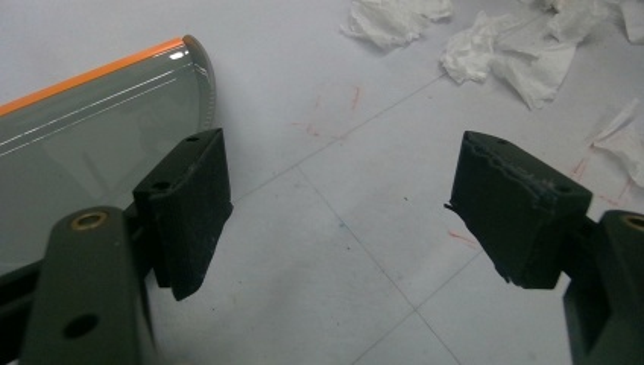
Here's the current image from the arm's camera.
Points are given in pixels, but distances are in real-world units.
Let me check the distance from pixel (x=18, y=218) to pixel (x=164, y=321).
100 mm

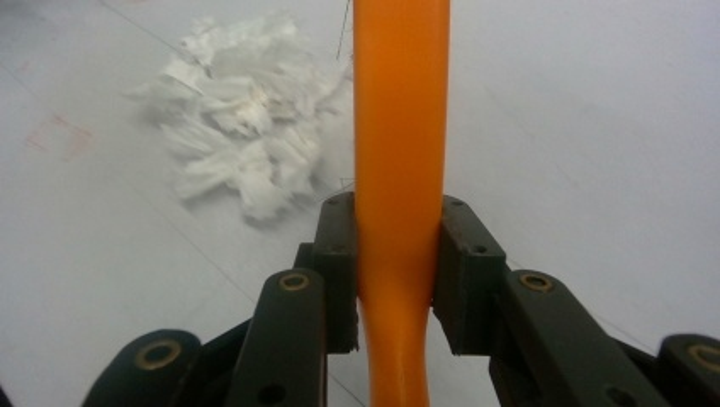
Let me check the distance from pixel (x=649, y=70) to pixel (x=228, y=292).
268 mm

